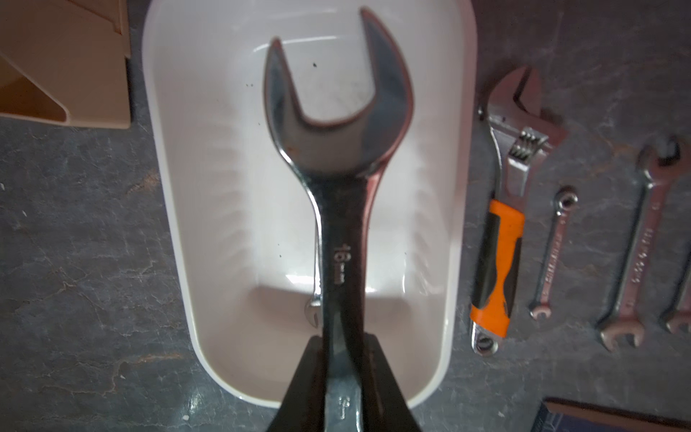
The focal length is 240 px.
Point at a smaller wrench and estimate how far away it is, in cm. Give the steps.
Location: (567, 197)
Edges: (537, 319), (569, 186)
Apparent span = √((569 − 537)² + (319 − 186)²) = 137 px
Real span ≈ 10.3 cm
Distance from the camera = focal length × real span / apparent span = 240 × 10.3 / 137 = 18.0 cm
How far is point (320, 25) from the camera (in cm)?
16.9
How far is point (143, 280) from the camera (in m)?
0.24
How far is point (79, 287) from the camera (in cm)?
24.6
